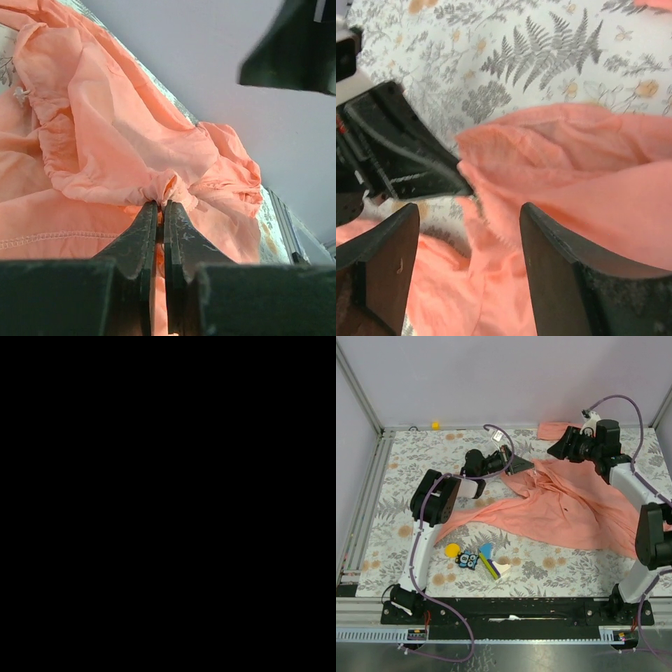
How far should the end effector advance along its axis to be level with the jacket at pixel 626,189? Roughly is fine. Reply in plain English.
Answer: Close to 0.06 meters.
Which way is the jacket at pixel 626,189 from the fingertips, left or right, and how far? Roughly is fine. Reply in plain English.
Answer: Probably 0.12 meters right.
